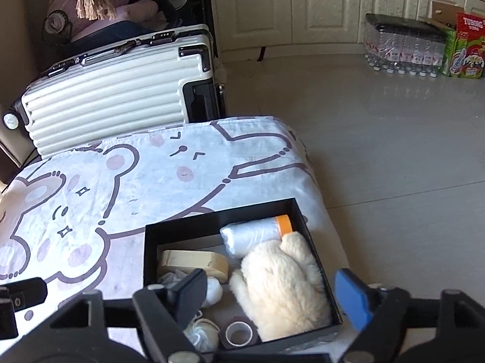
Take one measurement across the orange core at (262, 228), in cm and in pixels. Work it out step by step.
Real size ~ 8.7 cm
Endpoints: (225, 246), (288, 217)
Size in the image = sqrt((288 - 225)**2 + (246 - 217)**2) = 69 px
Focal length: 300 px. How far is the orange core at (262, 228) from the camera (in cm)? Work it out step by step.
Distance from the camera = focal length * real size / size in the image = 300 * 8.7 / 69 = 37.8 cm
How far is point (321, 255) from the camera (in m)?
0.410
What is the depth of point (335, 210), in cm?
68.5
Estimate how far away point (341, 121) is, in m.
0.953
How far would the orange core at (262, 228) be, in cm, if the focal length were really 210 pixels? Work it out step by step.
Distance from the camera = focal length * real size / size in the image = 210 * 8.7 / 69 = 26.5 cm
